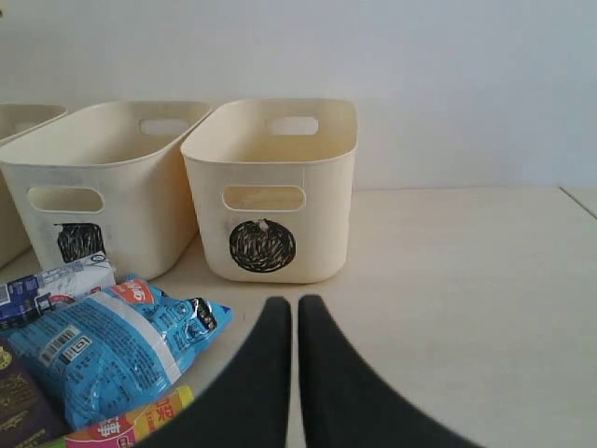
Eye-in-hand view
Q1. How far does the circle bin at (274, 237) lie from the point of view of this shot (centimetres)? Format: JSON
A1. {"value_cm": 45.4}

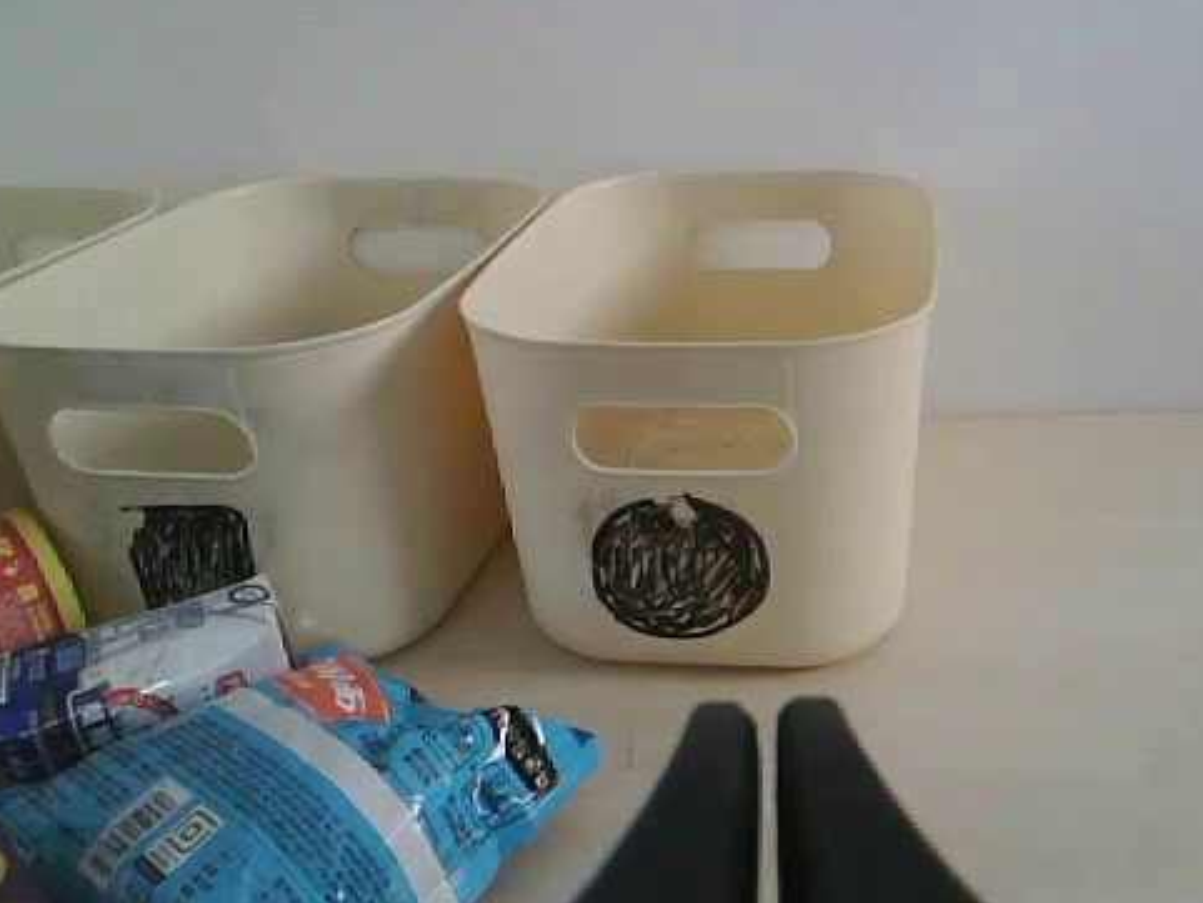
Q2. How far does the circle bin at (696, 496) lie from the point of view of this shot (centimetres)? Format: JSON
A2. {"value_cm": 44.5}

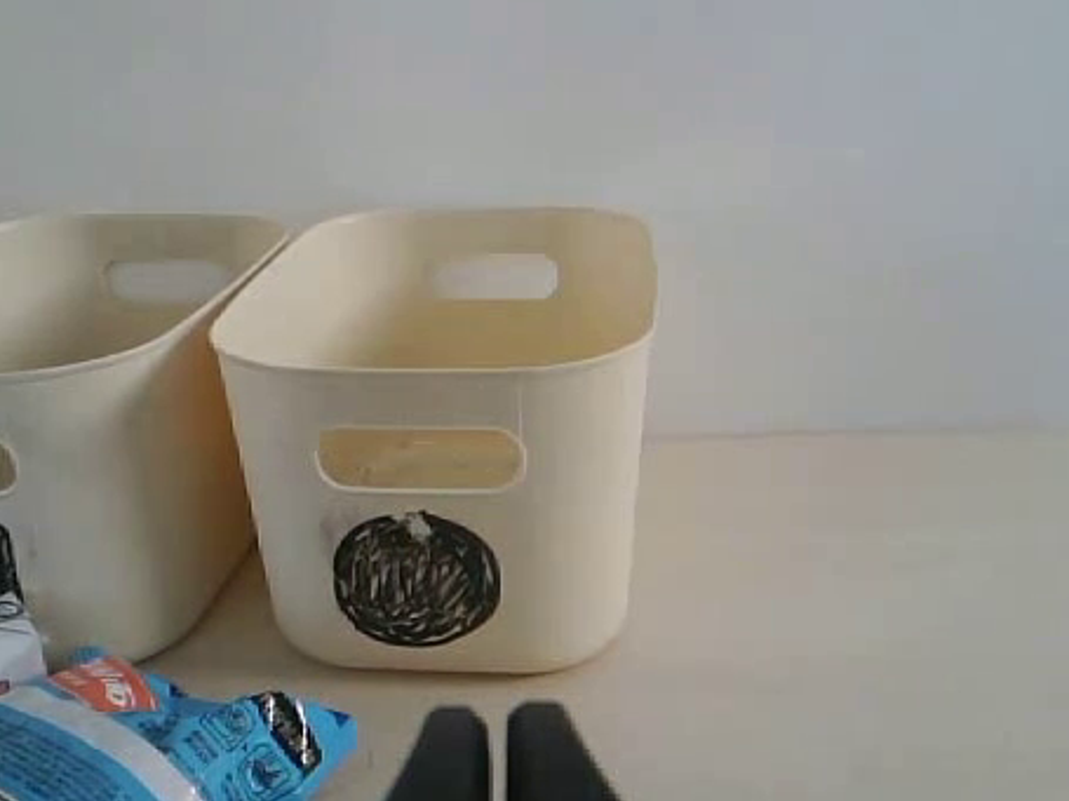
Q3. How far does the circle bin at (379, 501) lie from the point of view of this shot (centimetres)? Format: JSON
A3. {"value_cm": 44.5}

